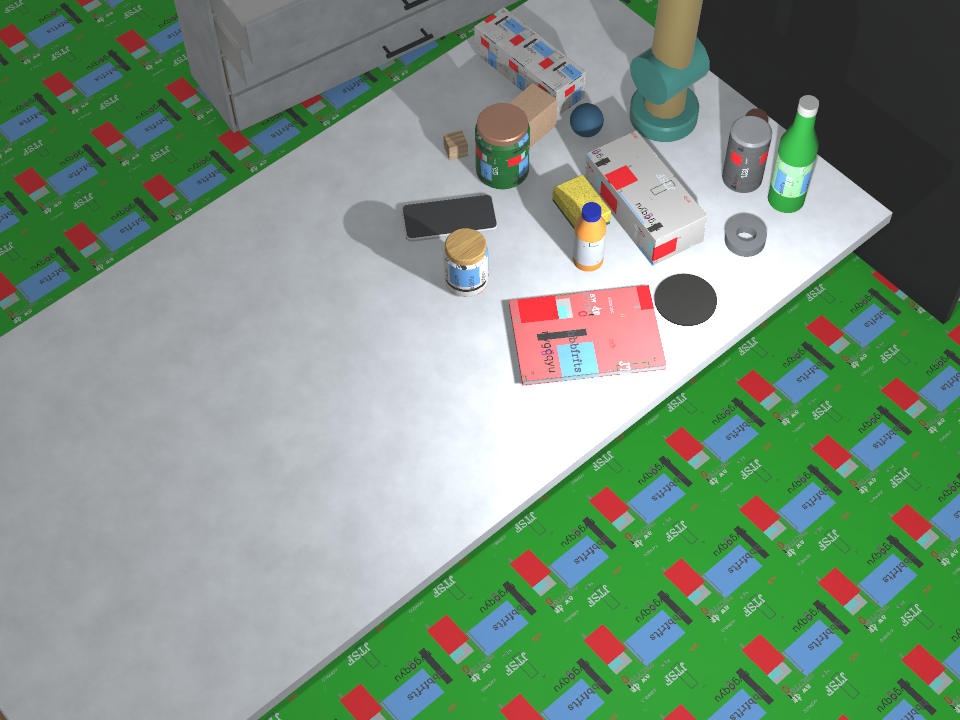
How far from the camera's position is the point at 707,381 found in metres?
3.183

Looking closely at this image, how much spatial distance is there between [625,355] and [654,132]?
1.443 ft

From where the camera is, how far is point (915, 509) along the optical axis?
3023mm

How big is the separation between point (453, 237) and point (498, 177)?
19.3 centimetres

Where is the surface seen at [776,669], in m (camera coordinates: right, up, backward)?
(0.530, -0.553, -2.852)

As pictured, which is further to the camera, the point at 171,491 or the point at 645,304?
the point at 645,304

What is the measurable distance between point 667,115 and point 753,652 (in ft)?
3.199

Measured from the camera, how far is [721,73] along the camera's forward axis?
11.007 ft

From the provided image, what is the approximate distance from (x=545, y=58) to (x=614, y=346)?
1.832 feet

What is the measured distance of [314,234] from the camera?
101.35 inches

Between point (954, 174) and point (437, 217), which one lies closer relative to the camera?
point (437, 217)

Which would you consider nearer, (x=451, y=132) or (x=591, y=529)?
(x=451, y=132)

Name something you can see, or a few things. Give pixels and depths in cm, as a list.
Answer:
- cube (455, 145): 263.1 cm

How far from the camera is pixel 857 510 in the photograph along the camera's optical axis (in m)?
3.023

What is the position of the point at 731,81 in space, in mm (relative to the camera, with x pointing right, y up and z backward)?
(527, 584, -3343)

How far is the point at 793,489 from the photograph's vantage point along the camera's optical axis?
10.004 ft

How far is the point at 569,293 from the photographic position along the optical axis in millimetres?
2506

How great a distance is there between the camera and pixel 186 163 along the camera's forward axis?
3504 mm
